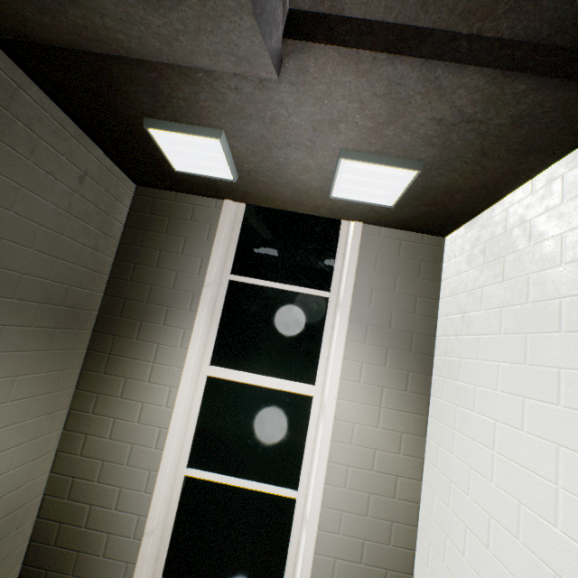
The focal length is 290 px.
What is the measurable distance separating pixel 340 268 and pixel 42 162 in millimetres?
2368

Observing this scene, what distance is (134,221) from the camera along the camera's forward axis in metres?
2.76

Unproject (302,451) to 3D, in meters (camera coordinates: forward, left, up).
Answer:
(2.56, -0.12, -1.44)

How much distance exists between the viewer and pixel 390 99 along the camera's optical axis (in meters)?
1.38

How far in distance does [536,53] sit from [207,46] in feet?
4.26

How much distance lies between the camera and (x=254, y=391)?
8.70 feet

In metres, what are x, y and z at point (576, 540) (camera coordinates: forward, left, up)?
(1.14, -1.13, -0.99)

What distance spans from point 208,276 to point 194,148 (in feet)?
3.54

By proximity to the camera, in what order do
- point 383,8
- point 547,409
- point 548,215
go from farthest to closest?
point 548,215
point 547,409
point 383,8

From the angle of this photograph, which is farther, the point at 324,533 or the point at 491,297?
the point at 324,533

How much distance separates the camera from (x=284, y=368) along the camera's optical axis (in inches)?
106

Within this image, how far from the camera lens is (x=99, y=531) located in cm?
230

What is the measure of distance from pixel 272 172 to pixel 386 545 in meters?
3.01

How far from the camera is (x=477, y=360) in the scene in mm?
1929

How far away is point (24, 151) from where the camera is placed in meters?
1.72

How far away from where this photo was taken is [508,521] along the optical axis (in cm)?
147

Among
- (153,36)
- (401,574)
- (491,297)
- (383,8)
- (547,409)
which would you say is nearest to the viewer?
(153,36)

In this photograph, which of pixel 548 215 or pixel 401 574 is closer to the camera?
pixel 548 215

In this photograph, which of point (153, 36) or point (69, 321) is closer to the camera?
point (153, 36)

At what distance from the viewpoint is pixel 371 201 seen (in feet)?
7.30

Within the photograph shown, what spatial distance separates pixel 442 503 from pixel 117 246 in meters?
3.36

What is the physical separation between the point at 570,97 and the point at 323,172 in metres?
1.26

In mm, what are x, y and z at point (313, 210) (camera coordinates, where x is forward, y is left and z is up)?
(2660, -229, 719)
